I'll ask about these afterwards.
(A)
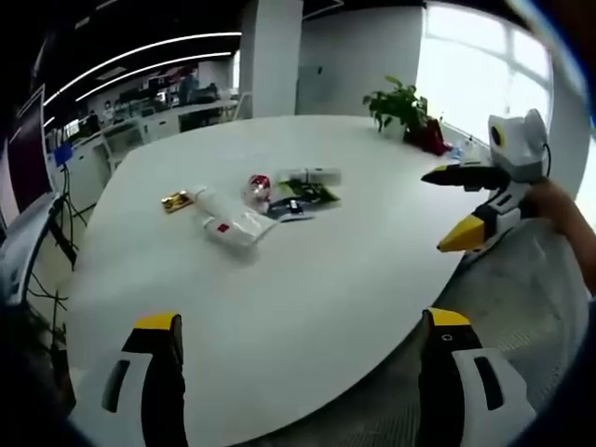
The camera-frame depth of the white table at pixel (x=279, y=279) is 10 in.
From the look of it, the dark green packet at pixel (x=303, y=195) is 15 in from the camera.
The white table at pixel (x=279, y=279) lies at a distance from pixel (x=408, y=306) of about 7 in.
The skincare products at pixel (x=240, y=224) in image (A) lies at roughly 11 in from the camera.
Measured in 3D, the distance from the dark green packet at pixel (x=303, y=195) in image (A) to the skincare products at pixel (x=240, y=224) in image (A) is 6 in.
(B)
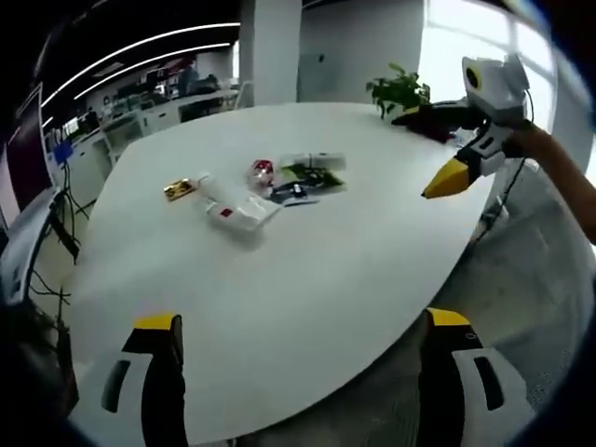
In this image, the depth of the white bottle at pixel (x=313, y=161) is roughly 16 in.
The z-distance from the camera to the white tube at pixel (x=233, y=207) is 11 in.
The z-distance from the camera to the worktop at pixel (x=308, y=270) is 9 in.
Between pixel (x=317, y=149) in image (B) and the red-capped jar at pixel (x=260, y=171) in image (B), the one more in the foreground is the red-capped jar at pixel (x=260, y=171) in image (B).
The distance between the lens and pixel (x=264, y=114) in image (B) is 33 in.
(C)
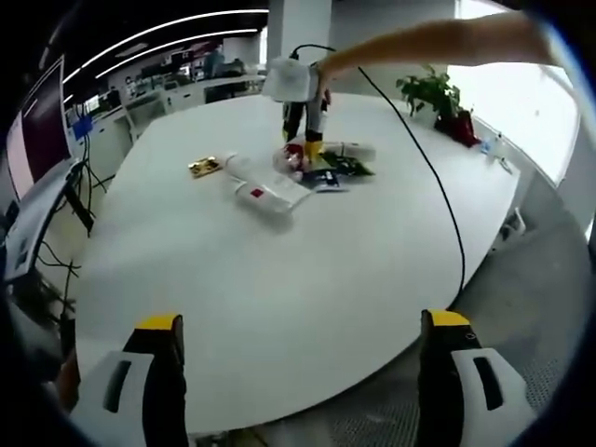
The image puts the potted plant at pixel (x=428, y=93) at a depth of 25 in.
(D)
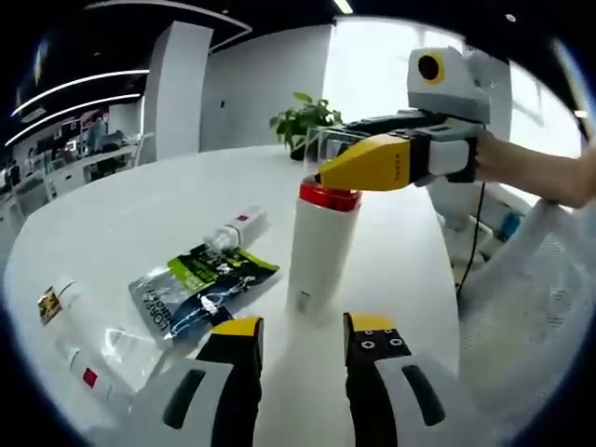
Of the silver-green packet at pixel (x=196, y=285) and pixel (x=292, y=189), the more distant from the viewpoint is pixel (x=292, y=189).
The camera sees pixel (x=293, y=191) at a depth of 20 in.
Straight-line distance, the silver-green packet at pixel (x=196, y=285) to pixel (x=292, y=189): 15 in.
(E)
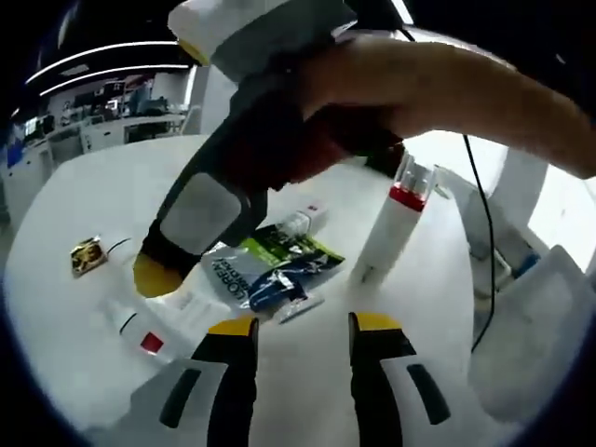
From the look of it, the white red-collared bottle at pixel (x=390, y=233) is 7 in from the camera.
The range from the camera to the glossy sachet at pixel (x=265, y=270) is 8 in.
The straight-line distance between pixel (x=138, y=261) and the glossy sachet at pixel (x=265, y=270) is 6 in.
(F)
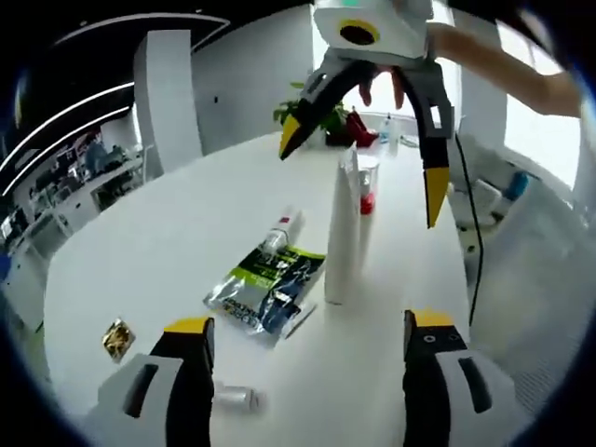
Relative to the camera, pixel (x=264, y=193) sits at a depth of 20 in.
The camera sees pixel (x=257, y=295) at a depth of 10 in.
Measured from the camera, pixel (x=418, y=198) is 18 in away.
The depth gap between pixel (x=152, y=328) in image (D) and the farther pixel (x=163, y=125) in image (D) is 69 in.
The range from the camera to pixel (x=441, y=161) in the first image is 30 in.
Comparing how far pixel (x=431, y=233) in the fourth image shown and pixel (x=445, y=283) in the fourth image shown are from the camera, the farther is pixel (x=431, y=233) in the fourth image shown.
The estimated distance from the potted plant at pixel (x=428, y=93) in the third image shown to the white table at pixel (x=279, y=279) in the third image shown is 41 in.
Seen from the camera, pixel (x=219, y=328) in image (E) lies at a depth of 3 in.
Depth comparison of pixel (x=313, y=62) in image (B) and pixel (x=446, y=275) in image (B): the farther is pixel (x=313, y=62) in image (B).
